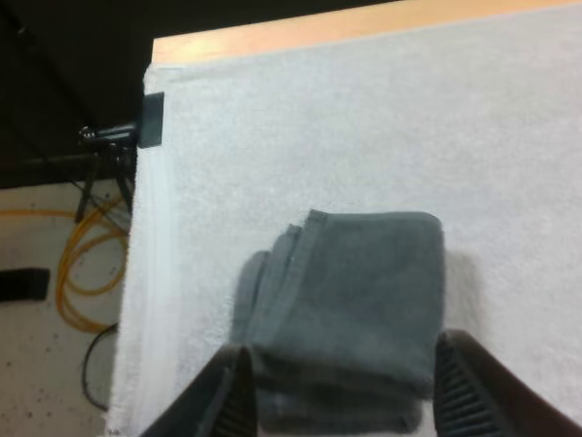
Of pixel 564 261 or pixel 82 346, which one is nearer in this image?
pixel 564 261

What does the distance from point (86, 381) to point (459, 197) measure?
102.0 cm

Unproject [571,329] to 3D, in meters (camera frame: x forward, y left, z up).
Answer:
(0.453, -0.217, -0.086)

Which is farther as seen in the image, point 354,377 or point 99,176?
point 99,176

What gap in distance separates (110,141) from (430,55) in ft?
1.16

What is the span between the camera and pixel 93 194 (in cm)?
151.1

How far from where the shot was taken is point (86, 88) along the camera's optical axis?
3.557 feet

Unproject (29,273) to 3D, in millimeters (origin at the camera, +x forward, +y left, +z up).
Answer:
(1441, 620, -132)

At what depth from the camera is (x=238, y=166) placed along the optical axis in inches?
23.54

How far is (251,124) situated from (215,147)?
0.147 feet

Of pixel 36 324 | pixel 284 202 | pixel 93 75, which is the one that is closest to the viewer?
pixel 284 202

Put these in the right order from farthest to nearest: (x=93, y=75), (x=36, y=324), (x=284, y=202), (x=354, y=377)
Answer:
(x=36, y=324) > (x=93, y=75) > (x=284, y=202) > (x=354, y=377)

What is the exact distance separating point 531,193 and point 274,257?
233 mm

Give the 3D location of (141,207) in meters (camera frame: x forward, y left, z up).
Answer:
(0.598, 0.149, 0.011)

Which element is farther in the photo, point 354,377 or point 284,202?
point 284,202

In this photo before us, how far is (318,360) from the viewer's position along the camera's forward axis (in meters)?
0.43

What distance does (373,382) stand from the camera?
1.402 feet

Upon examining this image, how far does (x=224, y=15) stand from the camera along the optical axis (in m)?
0.87

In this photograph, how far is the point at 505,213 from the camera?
0.52m

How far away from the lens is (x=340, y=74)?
0.63 metres

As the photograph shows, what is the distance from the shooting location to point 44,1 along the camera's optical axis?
89.5 centimetres

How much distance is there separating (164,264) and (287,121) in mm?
191

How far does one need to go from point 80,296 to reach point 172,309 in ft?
3.05
